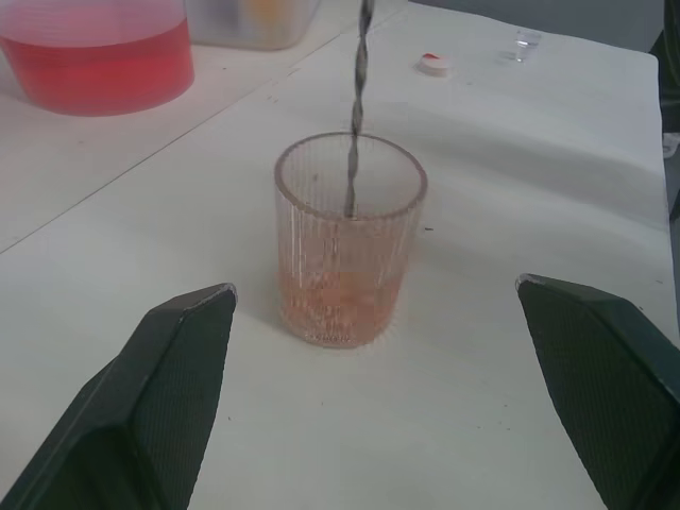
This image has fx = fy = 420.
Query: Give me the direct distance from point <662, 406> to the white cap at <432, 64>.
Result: 51.4 centimetres.
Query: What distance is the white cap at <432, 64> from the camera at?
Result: 50.5 centimetres.
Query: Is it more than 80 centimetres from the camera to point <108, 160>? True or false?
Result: False.
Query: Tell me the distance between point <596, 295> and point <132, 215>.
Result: 30.4 centimetres.
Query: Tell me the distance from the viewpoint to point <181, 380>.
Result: 6.9 centimetres.
